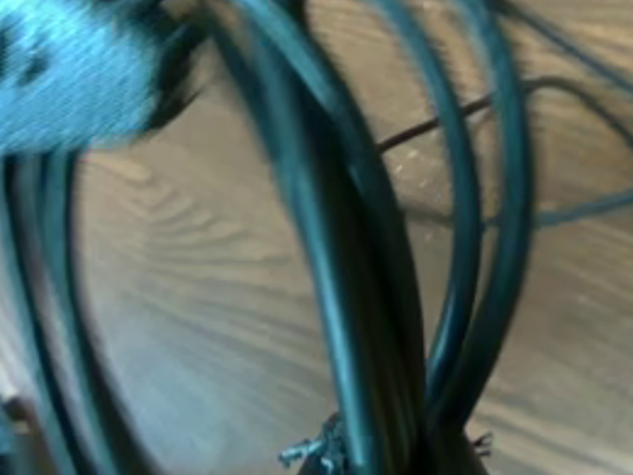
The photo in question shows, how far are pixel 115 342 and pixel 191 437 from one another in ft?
0.387

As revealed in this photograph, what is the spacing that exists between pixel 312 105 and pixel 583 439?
0.828 feet

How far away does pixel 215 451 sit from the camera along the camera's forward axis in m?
0.462

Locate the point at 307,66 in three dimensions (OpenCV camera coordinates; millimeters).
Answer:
(-1, -20, 92)

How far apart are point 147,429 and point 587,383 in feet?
0.994

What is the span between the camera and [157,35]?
0.346 feet

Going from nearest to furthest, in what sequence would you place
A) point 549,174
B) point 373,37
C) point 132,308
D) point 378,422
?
point 378,422 < point 549,174 < point 373,37 < point 132,308

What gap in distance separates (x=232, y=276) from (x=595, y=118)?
0.248 meters

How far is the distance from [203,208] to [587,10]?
0.288 meters

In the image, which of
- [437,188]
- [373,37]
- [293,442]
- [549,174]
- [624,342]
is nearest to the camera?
[624,342]

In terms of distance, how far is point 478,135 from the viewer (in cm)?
37.7

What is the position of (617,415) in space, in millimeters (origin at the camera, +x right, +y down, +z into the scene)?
(114, 67, 294)

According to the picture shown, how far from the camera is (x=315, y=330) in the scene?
427mm

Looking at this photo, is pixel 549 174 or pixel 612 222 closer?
pixel 612 222

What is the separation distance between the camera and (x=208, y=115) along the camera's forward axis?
0.563 metres

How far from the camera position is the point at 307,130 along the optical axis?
3.55 inches

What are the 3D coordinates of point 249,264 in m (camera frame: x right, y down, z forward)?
(-0.038, 0.015, 0.485)

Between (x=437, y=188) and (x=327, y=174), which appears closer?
(x=327, y=174)

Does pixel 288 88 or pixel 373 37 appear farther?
pixel 373 37

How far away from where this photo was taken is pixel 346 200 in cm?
8.8

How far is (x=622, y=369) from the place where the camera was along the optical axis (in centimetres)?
29.6

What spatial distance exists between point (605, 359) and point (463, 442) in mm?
240

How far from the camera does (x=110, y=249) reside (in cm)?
61.3
